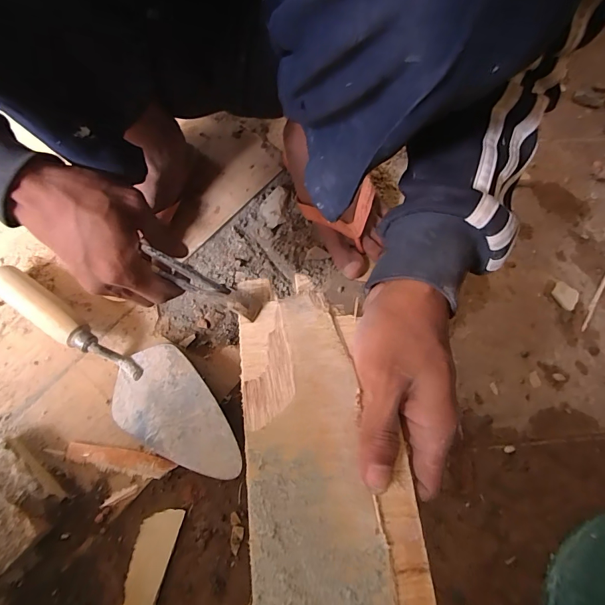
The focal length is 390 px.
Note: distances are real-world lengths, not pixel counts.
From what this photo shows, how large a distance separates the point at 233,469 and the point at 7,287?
293 millimetres

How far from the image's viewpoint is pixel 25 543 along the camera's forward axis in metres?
0.308

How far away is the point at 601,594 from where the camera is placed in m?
0.310

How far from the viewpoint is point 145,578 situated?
1.119ft

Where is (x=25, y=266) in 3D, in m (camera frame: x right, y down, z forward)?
(-0.321, -0.041, 0.429)

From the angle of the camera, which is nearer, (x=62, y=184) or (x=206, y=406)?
(x=62, y=184)

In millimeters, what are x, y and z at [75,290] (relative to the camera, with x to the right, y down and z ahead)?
(-260, -14, 427)

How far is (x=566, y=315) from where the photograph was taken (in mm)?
479

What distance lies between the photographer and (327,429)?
0.220 m

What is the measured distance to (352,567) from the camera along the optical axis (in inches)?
7.78

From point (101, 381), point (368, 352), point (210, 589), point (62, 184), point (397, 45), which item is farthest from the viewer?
point (101, 381)

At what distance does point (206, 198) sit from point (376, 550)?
41.2cm

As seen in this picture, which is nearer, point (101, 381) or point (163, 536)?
point (163, 536)

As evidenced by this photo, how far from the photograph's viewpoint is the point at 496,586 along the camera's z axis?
38.0cm

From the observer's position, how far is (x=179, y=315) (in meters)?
0.434

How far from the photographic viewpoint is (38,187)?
232 mm

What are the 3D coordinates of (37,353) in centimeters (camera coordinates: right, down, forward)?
(-28.3, 5.5, 39.7)

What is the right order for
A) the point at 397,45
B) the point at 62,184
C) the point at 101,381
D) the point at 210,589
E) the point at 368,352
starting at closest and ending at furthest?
the point at 397,45 → the point at 368,352 → the point at 62,184 → the point at 210,589 → the point at 101,381

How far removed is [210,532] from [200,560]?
2.4cm

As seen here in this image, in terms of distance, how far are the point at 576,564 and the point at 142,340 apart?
0.450 meters

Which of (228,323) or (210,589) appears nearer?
(210,589)

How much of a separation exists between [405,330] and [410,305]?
0.014 metres

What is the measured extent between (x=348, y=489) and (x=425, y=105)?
19.3cm
